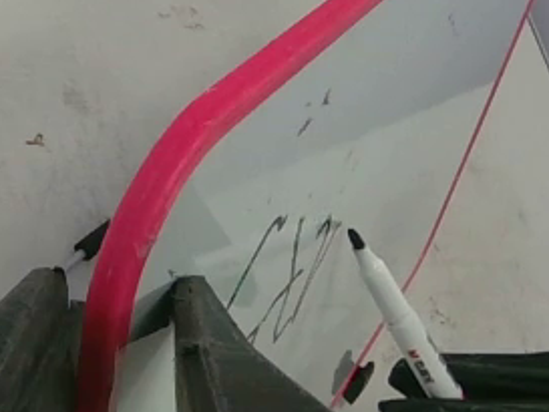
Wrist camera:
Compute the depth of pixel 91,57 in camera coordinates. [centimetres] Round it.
Depth: 47 cm.
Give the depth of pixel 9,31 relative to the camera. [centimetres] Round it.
I'd say 43 cm.
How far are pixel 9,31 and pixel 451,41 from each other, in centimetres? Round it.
Roughly 25 cm.
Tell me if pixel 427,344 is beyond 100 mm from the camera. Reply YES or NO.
YES
